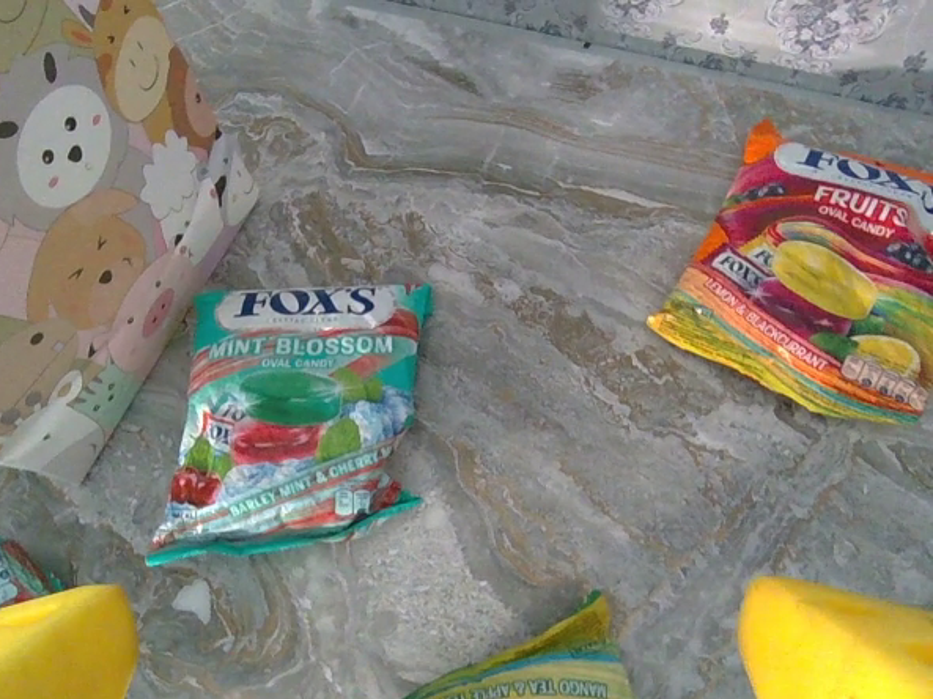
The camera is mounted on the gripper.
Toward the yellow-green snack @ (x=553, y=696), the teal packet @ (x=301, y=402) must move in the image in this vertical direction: down.
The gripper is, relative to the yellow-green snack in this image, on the left.
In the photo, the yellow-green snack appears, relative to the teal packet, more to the right.
